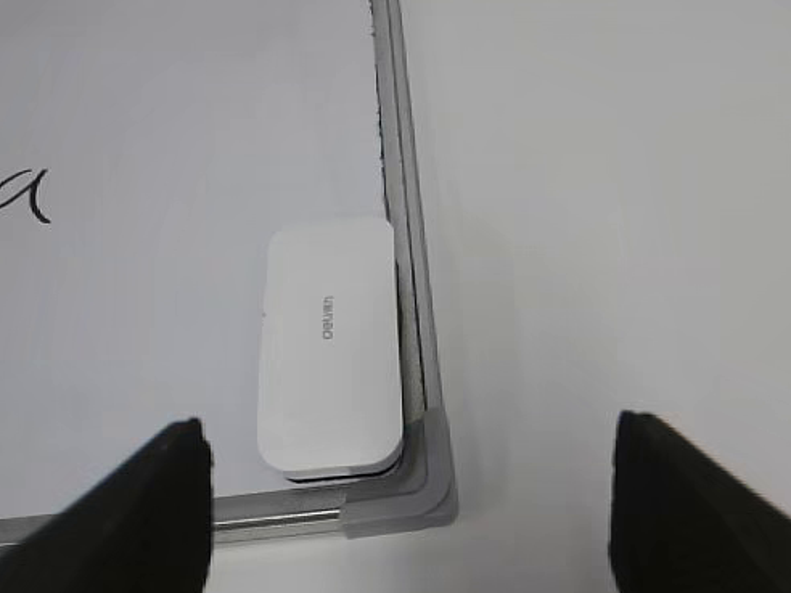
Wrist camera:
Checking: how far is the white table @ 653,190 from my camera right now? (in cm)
Approx. 41.7 centimeters

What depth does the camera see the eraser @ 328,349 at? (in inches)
Approx. 13.5 inches

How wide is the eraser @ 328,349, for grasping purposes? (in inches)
Approx. 2.4 inches

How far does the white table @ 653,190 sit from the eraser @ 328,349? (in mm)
Approx. 196 millimeters

